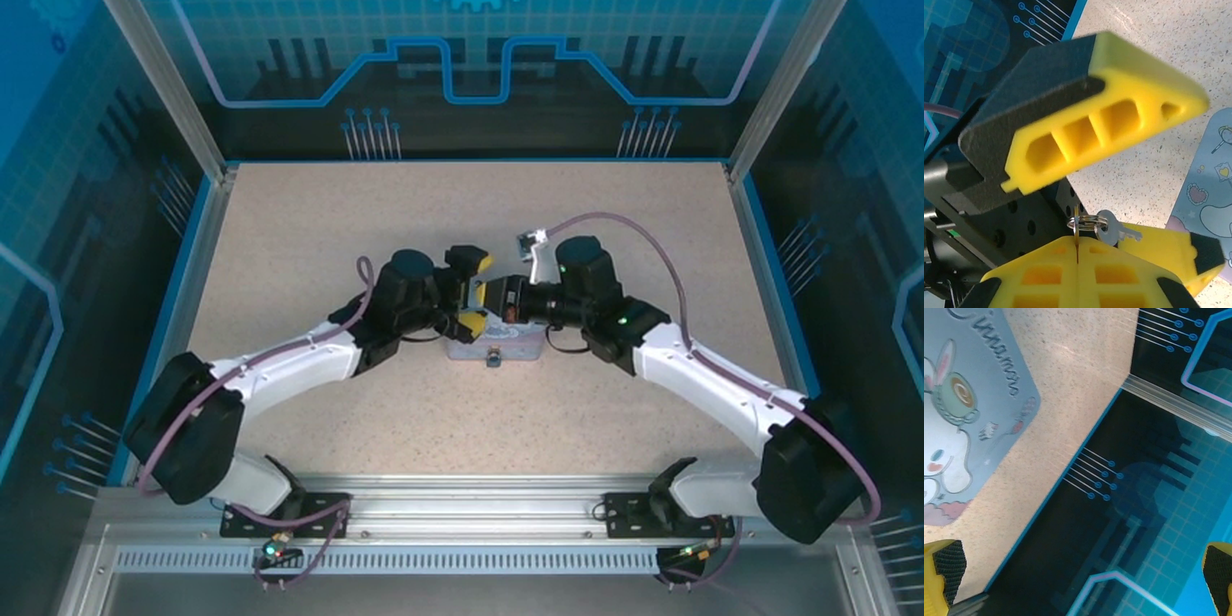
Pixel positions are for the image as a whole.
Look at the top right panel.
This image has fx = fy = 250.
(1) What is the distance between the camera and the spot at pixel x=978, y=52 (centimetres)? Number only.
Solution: 62.2
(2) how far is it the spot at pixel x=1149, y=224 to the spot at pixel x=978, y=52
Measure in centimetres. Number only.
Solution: 57.0
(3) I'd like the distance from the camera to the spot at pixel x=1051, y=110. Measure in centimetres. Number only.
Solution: 6.0
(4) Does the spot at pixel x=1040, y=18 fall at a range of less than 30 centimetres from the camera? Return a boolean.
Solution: false
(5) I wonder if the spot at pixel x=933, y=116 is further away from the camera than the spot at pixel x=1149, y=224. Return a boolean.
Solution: true
